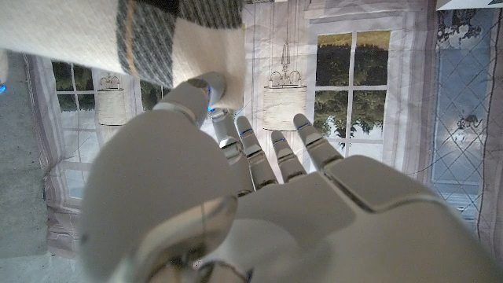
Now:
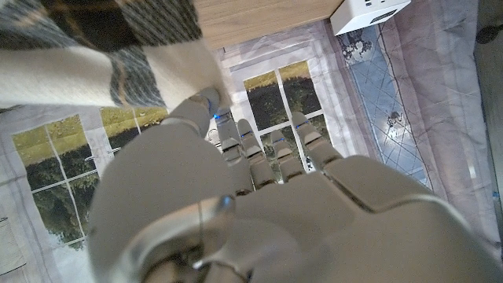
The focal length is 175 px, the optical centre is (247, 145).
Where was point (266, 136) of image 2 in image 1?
[320, 93]
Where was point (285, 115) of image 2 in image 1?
[346, 80]
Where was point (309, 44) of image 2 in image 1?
[400, 14]
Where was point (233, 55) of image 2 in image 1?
[317, 7]
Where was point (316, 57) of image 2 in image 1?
[403, 30]
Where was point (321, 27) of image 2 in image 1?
[422, 0]
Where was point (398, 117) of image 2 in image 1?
[474, 122]
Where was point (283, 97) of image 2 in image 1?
[351, 62]
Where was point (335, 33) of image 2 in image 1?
[437, 7]
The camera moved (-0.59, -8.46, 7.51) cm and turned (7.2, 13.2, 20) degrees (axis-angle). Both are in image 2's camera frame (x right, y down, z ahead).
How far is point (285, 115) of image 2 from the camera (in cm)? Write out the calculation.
Same point in image 1: (346, 80)
Lens distortion: small, but non-square pixels can throw off triangulation
Depth by eye ~ 42.7 cm
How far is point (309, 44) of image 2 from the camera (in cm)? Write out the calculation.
Same point in image 1: (400, 14)
Lens distortion: small, but non-square pixels can throw off triangulation
Depth by eye ~ 43.7 cm
